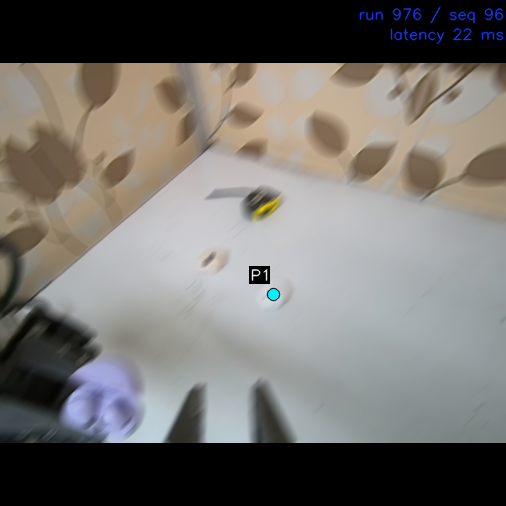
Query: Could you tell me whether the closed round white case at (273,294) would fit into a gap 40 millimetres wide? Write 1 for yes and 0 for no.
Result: 0
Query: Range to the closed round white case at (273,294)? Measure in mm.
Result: 436 millimetres
